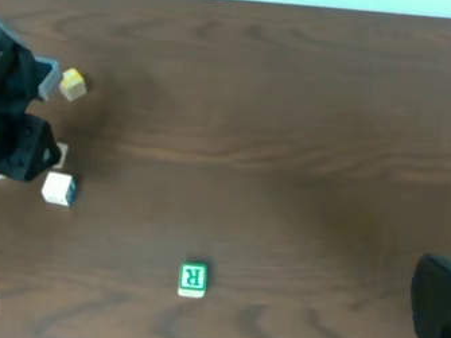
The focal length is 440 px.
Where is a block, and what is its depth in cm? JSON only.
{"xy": [194, 271], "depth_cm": 49.3}
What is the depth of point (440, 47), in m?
0.755
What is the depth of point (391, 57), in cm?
73.6
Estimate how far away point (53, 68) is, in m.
0.441
